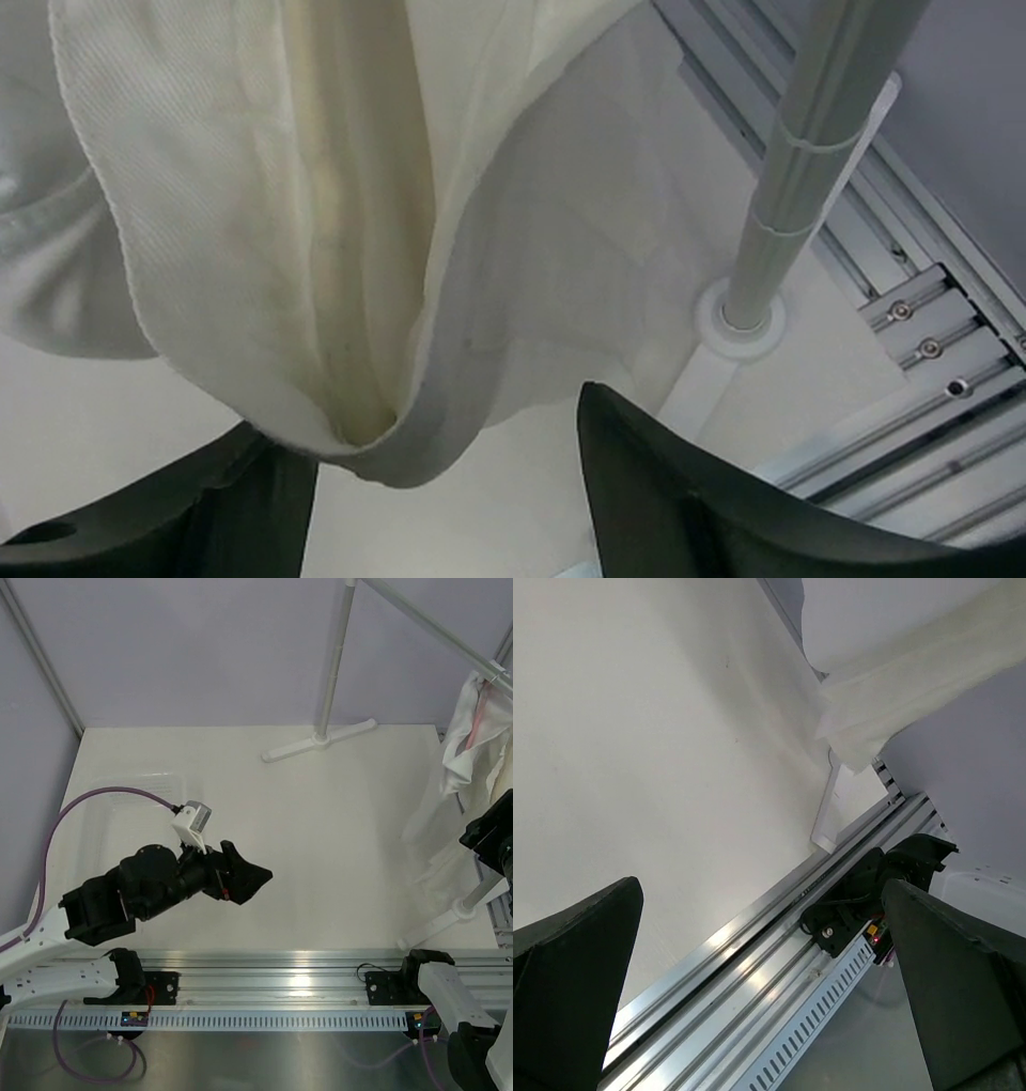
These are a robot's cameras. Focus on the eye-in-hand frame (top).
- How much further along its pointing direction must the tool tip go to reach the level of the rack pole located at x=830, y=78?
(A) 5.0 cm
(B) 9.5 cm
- A
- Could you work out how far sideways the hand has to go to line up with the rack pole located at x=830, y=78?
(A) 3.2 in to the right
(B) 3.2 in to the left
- A
